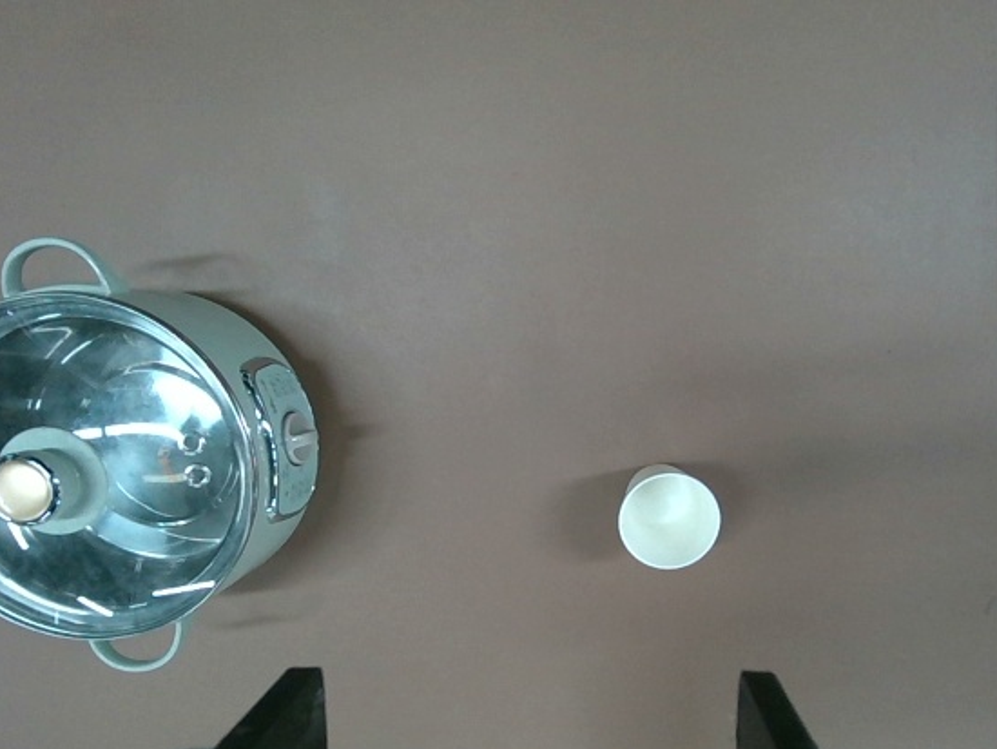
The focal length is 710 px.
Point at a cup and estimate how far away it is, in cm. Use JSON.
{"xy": [667, 517], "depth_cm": 53.3}
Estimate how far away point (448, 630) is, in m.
0.64
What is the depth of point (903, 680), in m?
0.66
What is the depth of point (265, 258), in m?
0.58
